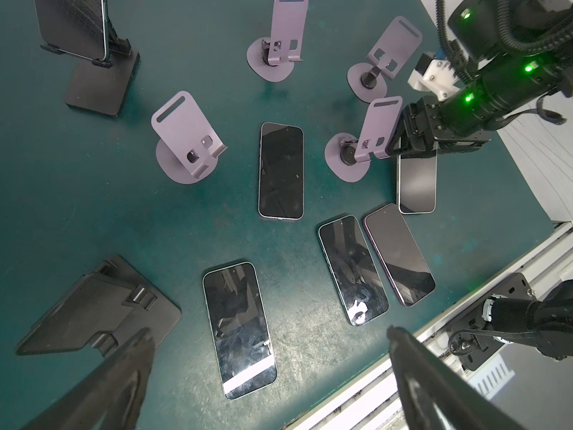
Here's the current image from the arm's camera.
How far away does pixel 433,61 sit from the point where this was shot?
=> 36.2 centimetres
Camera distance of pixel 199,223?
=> 33.3 centimetres
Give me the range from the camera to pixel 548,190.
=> 55.8 centimetres
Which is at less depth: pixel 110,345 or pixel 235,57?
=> pixel 110,345
